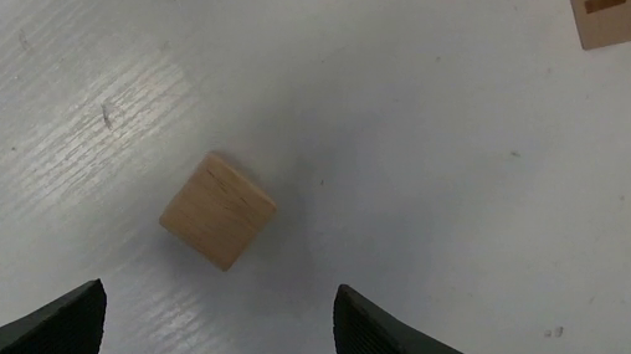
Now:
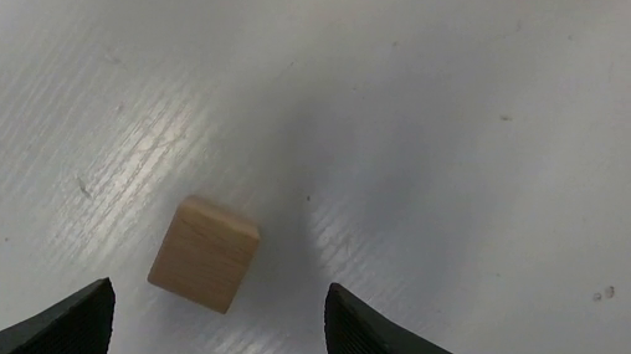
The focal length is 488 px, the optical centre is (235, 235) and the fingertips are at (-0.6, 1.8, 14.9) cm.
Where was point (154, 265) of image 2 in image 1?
[168, 208]
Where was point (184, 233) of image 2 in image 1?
[206, 184]
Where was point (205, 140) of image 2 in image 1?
[240, 101]
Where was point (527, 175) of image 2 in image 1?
[519, 211]
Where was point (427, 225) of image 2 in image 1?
[421, 235]
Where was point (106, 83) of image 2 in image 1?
[156, 18]
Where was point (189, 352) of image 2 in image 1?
[173, 301]
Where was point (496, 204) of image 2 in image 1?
[485, 230]
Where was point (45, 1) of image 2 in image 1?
out of view
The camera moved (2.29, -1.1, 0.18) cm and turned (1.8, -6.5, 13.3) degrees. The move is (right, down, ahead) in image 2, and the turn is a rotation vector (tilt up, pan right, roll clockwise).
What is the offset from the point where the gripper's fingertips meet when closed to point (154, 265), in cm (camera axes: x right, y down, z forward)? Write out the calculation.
In image 1: (168, 208)
Lens distortion: small
Without the rotation = (168, 208) rotated by (-1.8, 6.5, -13.3) degrees = (221, 233)
Disparity in x = 221 - 154 = 67 px
Pixels from centre = 221 - 235 = -14 px
Depth = (focal length * move right - pixels from centre * move ahead) / disparity = (488 * 2.29 - (-14) * 0.18) / 67 = (1117.52 - (-2.52)) / 67 = 1120.04 / 67 = 16.7 cm
Right of the camera = (x - centre x) * depth / focal length = (154 - 235) * 16.7 / 488 = -2.8 cm
Down from the camera = (y - centre y) * depth / focal length = (265 - 235) * 16.7 / 488 = 1.0 cm
From the fingertips = (right, down, depth) - fingertips = (-2.8, 1.0, 16.7) - (-0.6, 1.8, 14.9) = (-2.2, -0.8, 1.8) cm
If I closed now, would that point be between the fingertips? no
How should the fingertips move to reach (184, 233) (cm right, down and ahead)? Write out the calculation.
In image 1: (206, 184)
Lens distortion: small
Without the rotation = (206, 184) rotated by (-1.8, 6.5, -13.3) degrees = (252, 201)
Disparity in x = 252 - 184 = 68 px
Pixels from centre = 252 - 235 = 17 px
Depth = (focal length * move right - pixels from centre * move ahead) / disparity = (488 * 2.29 - 17 * 0.18) / 68 = (1117.52 - 3.06) / 68 = 1114.46 / 68 = 16.4 cm
Right of the camera = (x - centre x) * depth / focal length = (184 - 235) * 16.4 / 488 = -1.7 cm
Down from the camera = (y - centre y) * depth / focal length = (233 - 235) * 16.4 / 488 = -0.1 cm
From the fingertips = (right, down, depth) - fingertips = (-1.7, -0.1, 16.4) - (-0.6, 1.8, 14.9) = (-1.1, -1.9, 1.5) cm
If I closed now, would that point be between the fingertips? no
